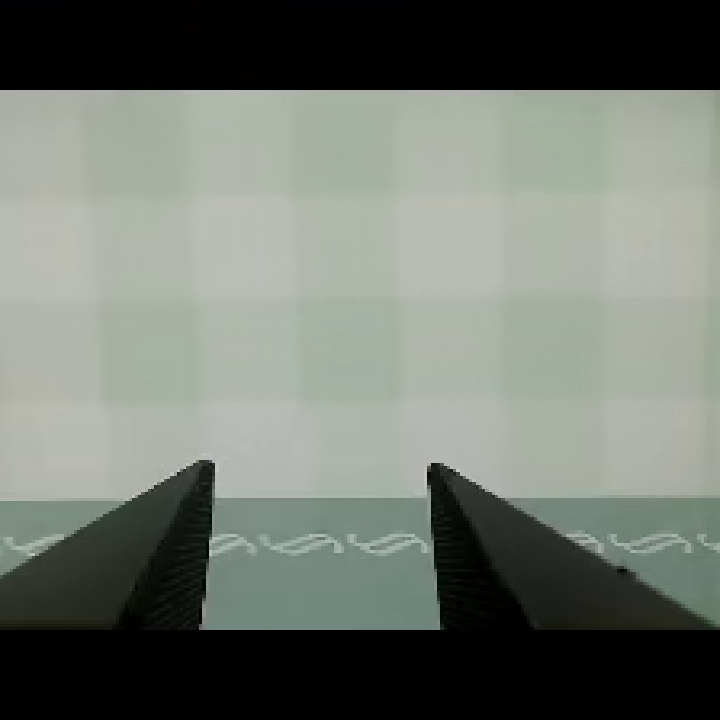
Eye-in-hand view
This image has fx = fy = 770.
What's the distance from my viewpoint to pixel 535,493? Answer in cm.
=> 30.8
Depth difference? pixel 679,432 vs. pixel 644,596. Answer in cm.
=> 22.8
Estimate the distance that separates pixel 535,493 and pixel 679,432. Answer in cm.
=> 6.1
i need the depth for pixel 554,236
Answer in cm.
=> 29.5
